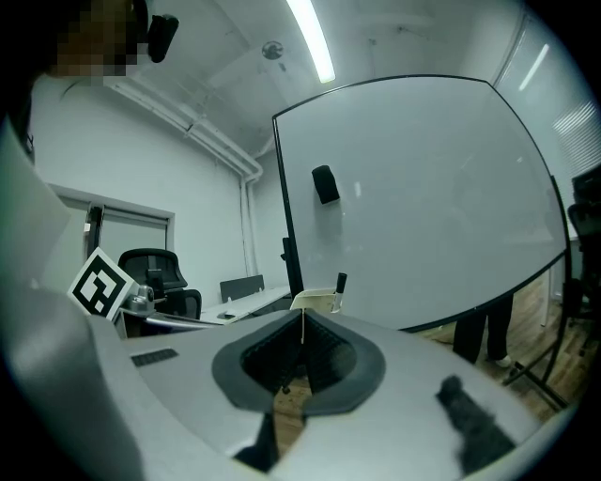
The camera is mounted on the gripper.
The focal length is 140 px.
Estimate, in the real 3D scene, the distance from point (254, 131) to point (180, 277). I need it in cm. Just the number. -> 283.2
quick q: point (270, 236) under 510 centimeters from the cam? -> yes
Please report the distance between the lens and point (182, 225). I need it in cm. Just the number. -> 129.4
